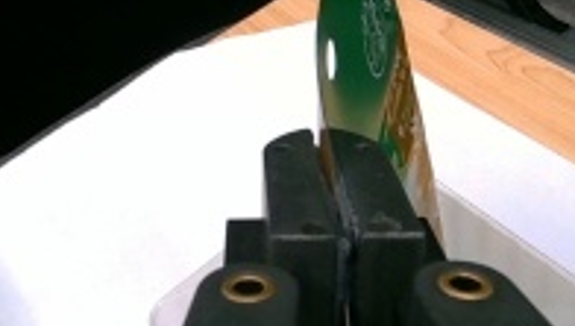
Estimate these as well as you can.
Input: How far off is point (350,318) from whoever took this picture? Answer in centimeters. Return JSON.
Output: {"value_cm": 8.1}
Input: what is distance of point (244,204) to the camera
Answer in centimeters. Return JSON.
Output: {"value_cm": 40.2}
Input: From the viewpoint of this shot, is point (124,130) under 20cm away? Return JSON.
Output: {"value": false}
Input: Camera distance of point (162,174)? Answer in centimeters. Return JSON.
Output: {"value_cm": 43.5}
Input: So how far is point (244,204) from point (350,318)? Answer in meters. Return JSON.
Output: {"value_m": 0.323}
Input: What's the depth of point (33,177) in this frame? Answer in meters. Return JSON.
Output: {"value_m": 0.463}
